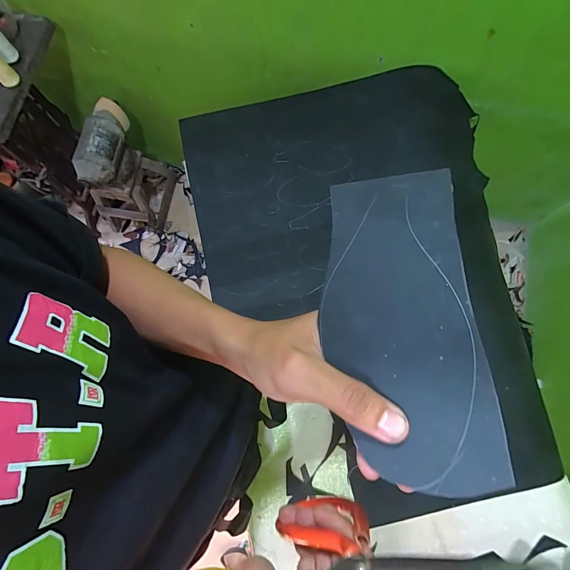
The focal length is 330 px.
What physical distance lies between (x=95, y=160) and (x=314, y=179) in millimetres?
755

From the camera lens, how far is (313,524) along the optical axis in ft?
0.801

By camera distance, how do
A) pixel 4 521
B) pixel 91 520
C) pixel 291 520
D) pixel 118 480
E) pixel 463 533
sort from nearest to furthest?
1. pixel 4 521
2. pixel 91 520
3. pixel 118 480
4. pixel 291 520
5. pixel 463 533

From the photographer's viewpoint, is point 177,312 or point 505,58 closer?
point 177,312

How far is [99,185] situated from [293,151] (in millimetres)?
740

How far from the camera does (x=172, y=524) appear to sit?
0.276 meters

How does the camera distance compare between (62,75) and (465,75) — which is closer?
(465,75)

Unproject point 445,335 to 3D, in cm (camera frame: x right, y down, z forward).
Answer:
(8.3, 2.6, 17.0)

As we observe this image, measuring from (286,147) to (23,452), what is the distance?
28.96 inches

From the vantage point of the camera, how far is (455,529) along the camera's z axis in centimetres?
59.0

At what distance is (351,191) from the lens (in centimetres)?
23.1

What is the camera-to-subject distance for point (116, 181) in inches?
45.17

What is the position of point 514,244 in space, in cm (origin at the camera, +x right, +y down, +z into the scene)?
(97.3, -17.2, 140.0)

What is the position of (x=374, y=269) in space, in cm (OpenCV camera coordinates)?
(5.5, -0.9, 20.3)

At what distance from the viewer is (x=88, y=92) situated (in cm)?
121.3

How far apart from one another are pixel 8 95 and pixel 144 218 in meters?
0.576

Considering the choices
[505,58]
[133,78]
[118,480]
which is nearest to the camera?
[118,480]

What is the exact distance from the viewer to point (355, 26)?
3.232ft

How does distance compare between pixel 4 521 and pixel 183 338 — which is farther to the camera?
pixel 183 338

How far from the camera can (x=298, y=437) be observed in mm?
638

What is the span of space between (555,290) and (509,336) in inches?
31.52

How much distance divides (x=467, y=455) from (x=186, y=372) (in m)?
0.248

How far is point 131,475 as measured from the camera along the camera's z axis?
0.789ft
